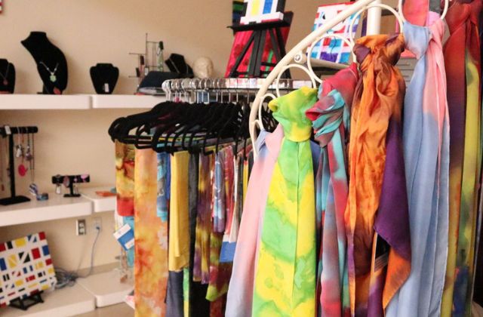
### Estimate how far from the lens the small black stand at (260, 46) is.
Maybe 273.8 cm.

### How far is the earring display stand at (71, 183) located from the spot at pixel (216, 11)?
Best guess: 146.3 cm.

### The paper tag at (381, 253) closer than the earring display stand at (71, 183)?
yep

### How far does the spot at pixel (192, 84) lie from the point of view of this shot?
About 291.6 cm.

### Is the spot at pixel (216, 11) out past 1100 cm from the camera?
nope

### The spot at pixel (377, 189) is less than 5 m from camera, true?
yep

